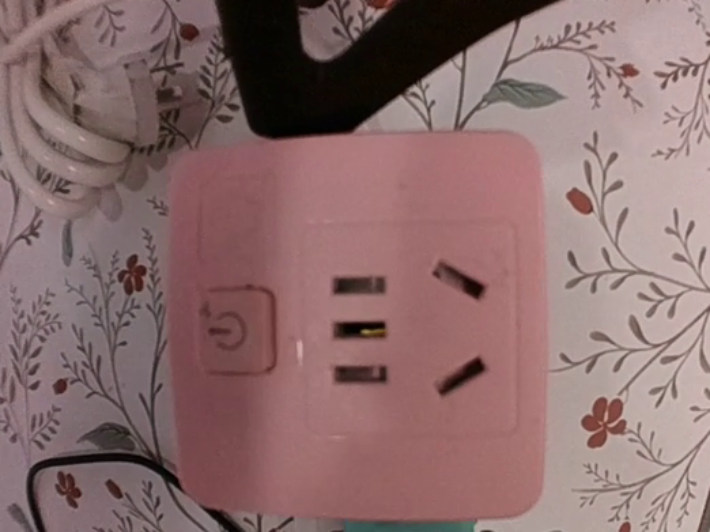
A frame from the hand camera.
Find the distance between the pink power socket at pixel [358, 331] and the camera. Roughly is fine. Approximately 65 millimeters.
